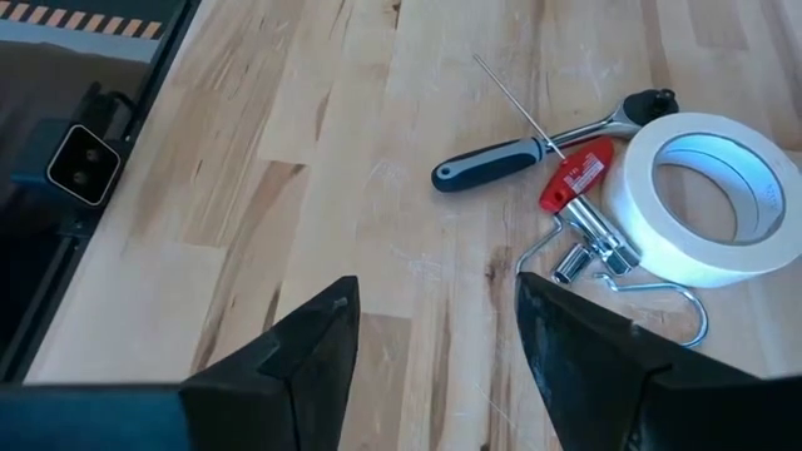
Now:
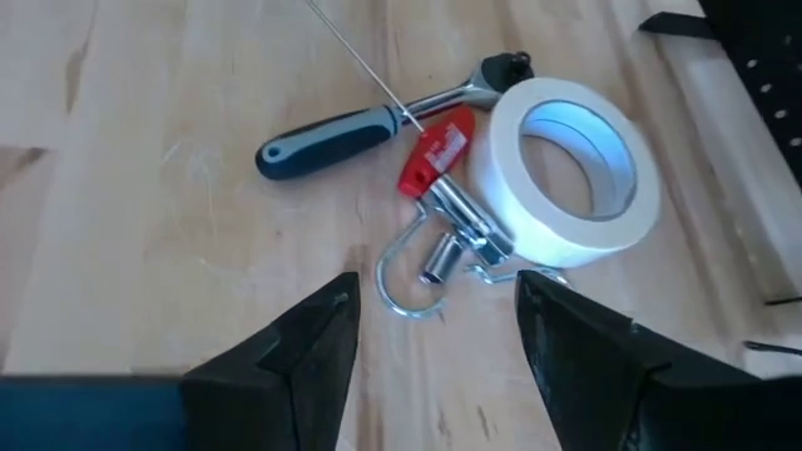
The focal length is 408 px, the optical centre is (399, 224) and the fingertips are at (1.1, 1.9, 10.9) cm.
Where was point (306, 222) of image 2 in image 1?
[464, 225]
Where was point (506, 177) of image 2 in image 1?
[636, 200]
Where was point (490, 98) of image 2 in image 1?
[630, 130]
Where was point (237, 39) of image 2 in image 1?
[423, 87]
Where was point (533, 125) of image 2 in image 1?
[672, 155]
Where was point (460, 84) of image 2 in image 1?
[602, 119]
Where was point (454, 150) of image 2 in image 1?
[591, 176]
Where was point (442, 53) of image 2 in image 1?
[590, 91]
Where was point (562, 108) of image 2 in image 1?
[704, 140]
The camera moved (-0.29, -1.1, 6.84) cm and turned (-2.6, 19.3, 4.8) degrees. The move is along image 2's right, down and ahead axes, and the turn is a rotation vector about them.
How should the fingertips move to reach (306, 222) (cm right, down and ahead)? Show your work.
Same point in image 1: (464, 225)
Lens distortion: small
Without the rotation = (464, 225) rotated by (2.6, -19.3, -4.8) degrees = (324, 207)
Parallax in x = 324 - 306 = 18 px
Pixels from centre = 324 - 399 = -75 px
Depth = (focal length × move right - pixels from centre × move ahead) / parallax = (408 × (-0.29) - (-75) × 6.84) / 18 = (-118.32 - (-513)) / 18 = 394.68 / 18 = 21.9 cm
Right of the camera = (x - centre x) × depth / focal length = (306 - 399) × 21.9 / 408 = -5.0 cm
Down from the camera = (y - centre y) × depth / focal length = (222 - 224) × 21.9 / 408 = -0.1 cm
From the fingertips = (right, down, depth) - fingertips = (-5.0, -0.1, 21.9) - (1.1, 1.9, 10.9) = (-6.1, -2.0, 11.0) cm
Between the fingers? no
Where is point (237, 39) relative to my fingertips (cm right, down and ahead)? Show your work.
Same point in image 1: (423, 87)
Lens distortion: small
Without the rotation = (423, 87) rotated by (2.6, -19.3, -4.8) degrees = (268, 64)
Parallax in x = 268 - 237 = 31 px
Pixels from centre = 268 - 399 = -131 px
Depth = (focal length × move right - pixels from centre × move ahead) / parallax = (408 × (-0.29) - (-131) × 6.84) / 31 = (-118.32 - (-896.04)) / 31 = 777.72 / 31 = 25.1 cm
Right of the camera ≈ -10.1 cm
Down from the camera ≈ -11.5 cm
From the fingertips = (right, down, depth) - fingertips = (-10.1, -11.5, 25.1) - (1.1, 1.9, 10.9) = (-11.2, -13.4, 14.2) cm
Between the fingers? no
